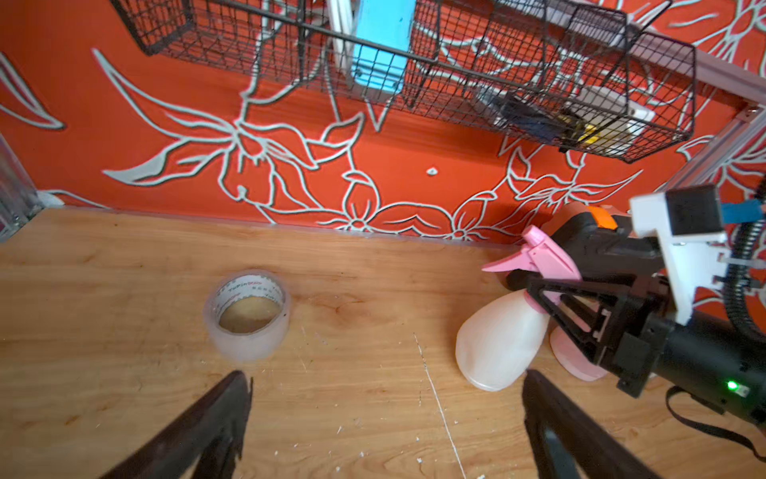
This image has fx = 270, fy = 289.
(1) Camera's view: is leftward or rightward the way to push the all-pink spray nozzle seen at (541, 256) so it ends up touching the white tape roll?
Solution: leftward
(2) To centre the opaque white cone-shaped plastic bottle seen at (501, 335) in the frame, would a right or left pan of the camera help?
Solution: right
(3) Would the all-pink spray nozzle have a bigger row number than the opaque white cone-shaped plastic bottle seen at (501, 335) in an image array where row 0 is the top?
Solution: no
(4) To get the white tape roll more centred, should the arm rotate the camera a bit left?
Solution: yes
(5) Once the photo is flipped top to bottom, which side of the frame holds the all-pink spray nozzle, right or left?
Solution: right
